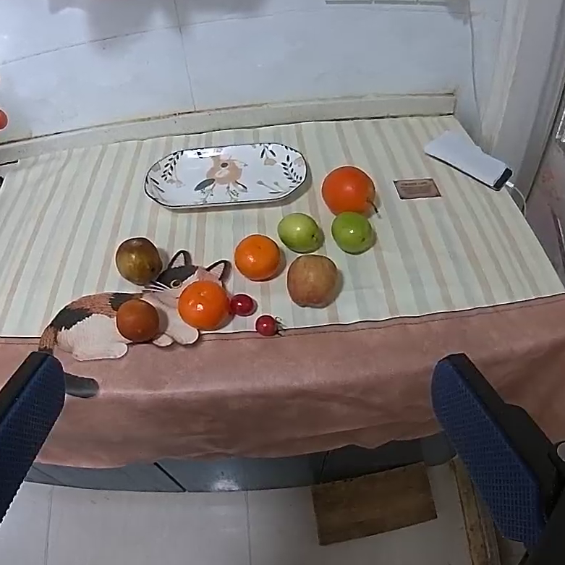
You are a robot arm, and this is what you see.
Q1. Mirror this picture across its horizontal midline: is the small brown card seen at [408, 189] now right or left of centre?
A1. right

Q2. Which way should the small brown card seen at [408, 189] slide to reach the nearer side edge of the photo, left or right?
A2. right

